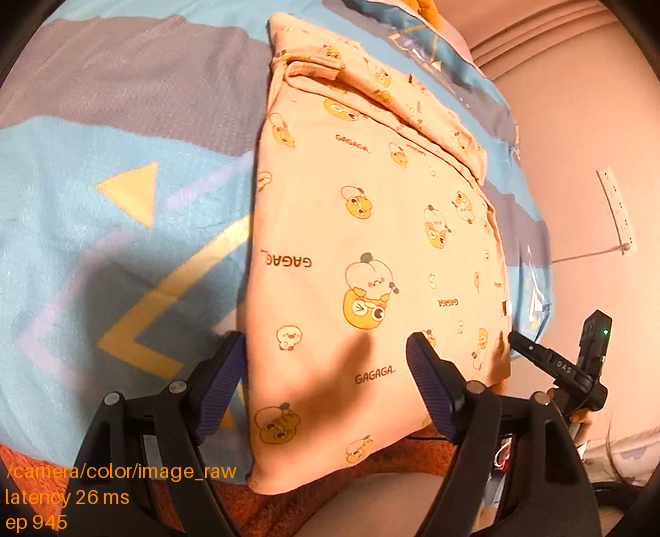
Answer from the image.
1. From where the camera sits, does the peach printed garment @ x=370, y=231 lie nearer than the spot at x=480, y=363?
Yep.
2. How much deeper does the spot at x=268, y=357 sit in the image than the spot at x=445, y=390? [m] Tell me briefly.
Estimated 0.04 m.
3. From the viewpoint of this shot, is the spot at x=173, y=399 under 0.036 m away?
Nope.
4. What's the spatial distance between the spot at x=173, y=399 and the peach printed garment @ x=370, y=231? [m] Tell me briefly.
Roughly 0.15 m.
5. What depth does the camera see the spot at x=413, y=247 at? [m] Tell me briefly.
Depth: 0.19 m.
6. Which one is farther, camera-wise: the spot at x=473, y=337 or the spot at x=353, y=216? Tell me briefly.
Probably the spot at x=473, y=337.
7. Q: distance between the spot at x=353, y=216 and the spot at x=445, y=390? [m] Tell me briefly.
About 0.12 m apart.
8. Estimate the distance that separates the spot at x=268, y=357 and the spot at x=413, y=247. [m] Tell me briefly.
The distance is about 0.14 m.
